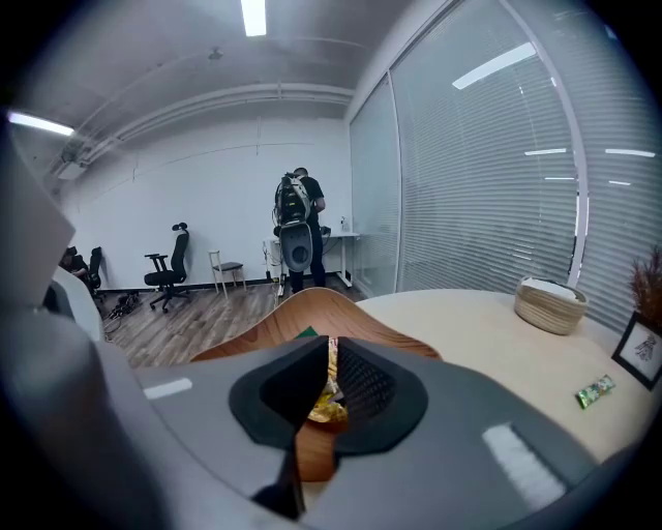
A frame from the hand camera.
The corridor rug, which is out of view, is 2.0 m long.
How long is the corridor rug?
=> 2.0 m
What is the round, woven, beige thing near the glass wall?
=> A basket.
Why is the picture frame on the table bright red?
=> It isn't red; the frame is black.
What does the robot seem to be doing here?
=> It seems to be picking up or moving a small shiny packet with its gripper.
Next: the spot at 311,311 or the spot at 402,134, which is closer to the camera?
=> Pretty sure it's the spot at 311,311.
